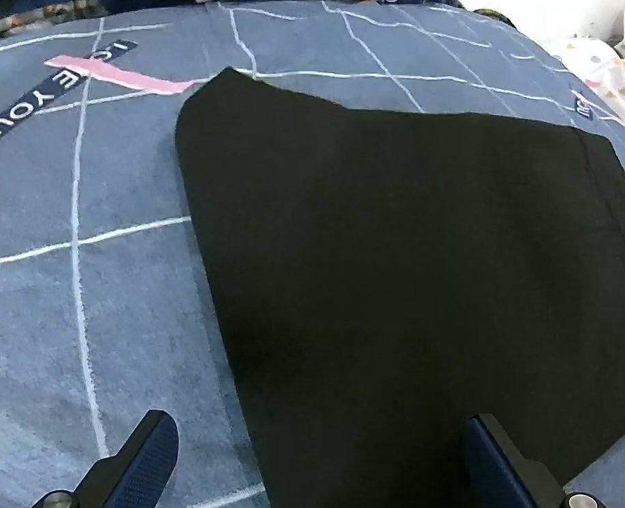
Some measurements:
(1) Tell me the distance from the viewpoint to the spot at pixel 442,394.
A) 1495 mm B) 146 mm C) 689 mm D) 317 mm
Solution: B)
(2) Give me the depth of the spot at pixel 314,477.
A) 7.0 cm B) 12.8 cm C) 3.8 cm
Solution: B)
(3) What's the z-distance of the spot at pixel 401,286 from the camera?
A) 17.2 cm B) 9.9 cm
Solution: A)
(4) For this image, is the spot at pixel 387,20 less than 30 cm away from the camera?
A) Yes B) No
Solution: B)
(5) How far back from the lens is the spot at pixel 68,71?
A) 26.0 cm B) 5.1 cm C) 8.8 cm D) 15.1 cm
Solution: A)
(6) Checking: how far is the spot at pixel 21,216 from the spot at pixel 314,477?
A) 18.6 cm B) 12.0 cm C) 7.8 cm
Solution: A)
